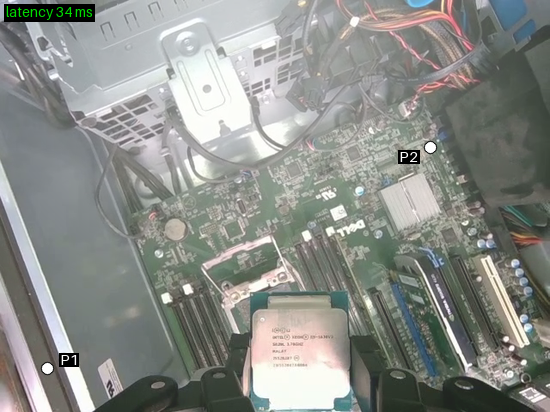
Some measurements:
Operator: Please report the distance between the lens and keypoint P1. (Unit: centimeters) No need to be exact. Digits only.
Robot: 16
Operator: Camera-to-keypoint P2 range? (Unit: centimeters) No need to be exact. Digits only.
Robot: 32
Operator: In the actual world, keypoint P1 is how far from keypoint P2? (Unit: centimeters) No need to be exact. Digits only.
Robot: 33
